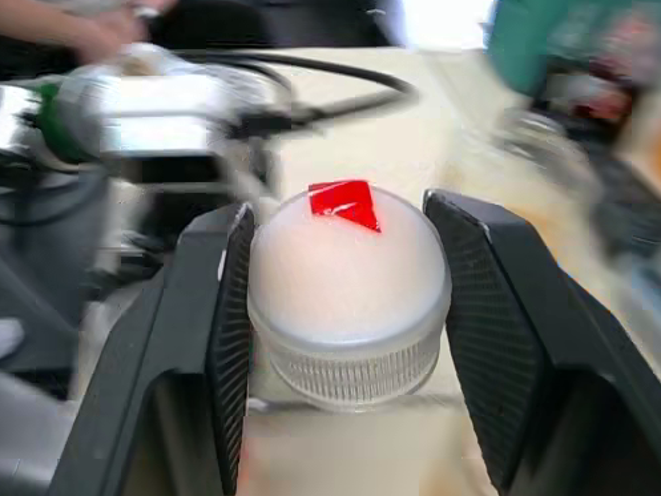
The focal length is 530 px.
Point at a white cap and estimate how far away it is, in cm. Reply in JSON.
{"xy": [347, 289], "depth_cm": 8.2}
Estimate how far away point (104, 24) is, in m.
1.056
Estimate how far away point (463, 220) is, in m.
0.084
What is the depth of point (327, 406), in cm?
8.6
